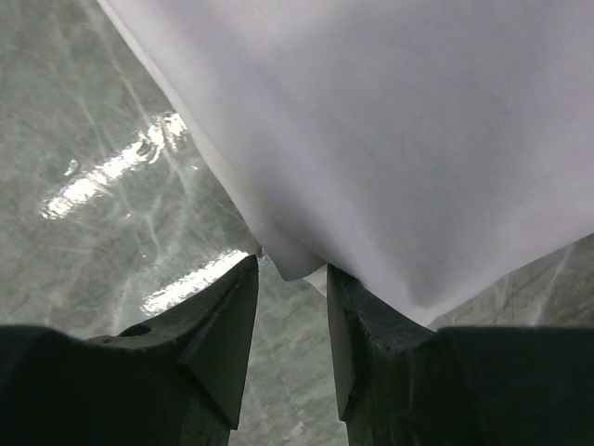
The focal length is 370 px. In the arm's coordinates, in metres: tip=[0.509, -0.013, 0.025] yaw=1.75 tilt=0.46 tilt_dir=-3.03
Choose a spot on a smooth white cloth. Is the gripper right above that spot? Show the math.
Smooth white cloth: at (403, 143)
Where the gripper would land: (291, 266)
Error right in the image: about 0.042 m
Error up in the image: about 0.049 m
Image right, in the arm's axes = (cos(yaw), sin(yaw)) = (cos(1.75), sin(1.75)) = (-0.178, 0.984)
Image up, in the arm's axes = (-sin(yaw), cos(yaw)) = (-0.984, -0.178)
Move = error right * image right + error up * image up = 0.042 * (-0.178, 0.984) + 0.049 * (-0.984, -0.178) = (-0.056, 0.033) m
Target = tip + move = (0.509, -0.013) + (-0.056, 0.033) = (0.453, 0.020) m
Distance to move = sqrt((-0.056)^2 + 0.033^2) = 0.065 m
Lined up (within 0.02 m)? 0.065 >= 0.02, so no
